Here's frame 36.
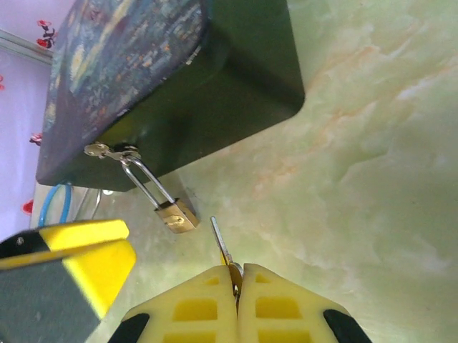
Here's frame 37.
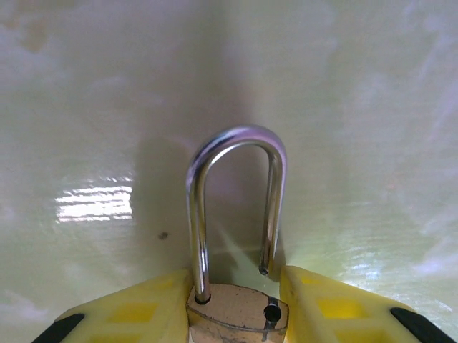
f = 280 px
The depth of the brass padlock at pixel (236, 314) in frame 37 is 7.8 cm.
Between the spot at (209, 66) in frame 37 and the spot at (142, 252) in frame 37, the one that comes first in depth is the spot at (209, 66) in frame 37.
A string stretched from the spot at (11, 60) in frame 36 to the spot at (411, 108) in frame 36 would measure 89.5 cm.
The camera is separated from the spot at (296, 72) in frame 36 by 17.1 cm.
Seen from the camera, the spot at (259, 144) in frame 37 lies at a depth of 6.8 cm.
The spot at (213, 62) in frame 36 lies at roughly 12.2 cm from the camera.
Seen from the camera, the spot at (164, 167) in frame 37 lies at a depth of 7.4 cm.
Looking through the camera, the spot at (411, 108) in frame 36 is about 13.2 cm away.
